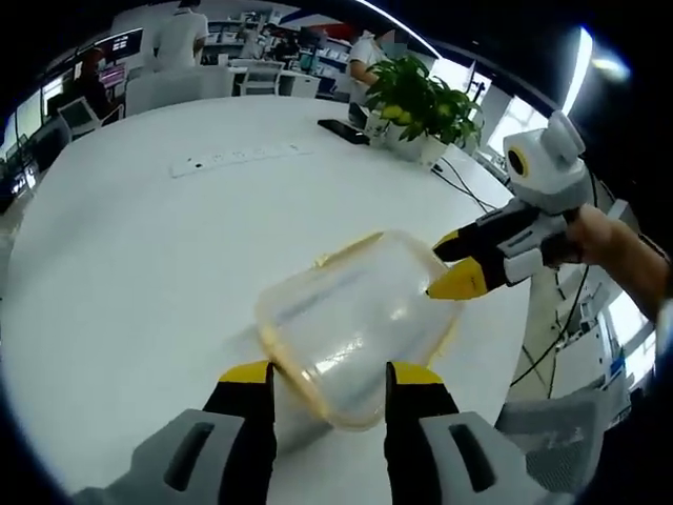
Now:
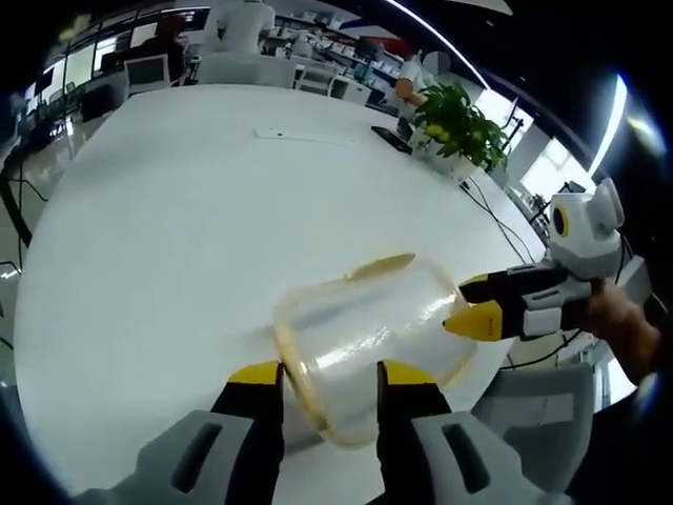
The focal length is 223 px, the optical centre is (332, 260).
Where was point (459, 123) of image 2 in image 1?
[420, 99]
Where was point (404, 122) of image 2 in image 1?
[355, 108]
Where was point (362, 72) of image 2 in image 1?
[308, 62]
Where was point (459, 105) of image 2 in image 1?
[416, 78]
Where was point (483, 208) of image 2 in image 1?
[461, 191]
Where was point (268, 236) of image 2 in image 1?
[188, 341]
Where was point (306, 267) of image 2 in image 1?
hidden
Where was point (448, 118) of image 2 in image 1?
[406, 94]
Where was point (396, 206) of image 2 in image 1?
[358, 229]
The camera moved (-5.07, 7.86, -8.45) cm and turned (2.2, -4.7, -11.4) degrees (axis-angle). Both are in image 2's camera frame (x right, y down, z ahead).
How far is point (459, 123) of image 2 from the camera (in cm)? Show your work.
Match in image 1: (420, 99)
Lens distortion: too large to triangulate
Depth by eye: about 53.1 cm
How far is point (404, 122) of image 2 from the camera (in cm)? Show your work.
Match in image 1: (355, 108)
Lens distortion: too large to triangulate
Depth by eye: about 74.1 cm
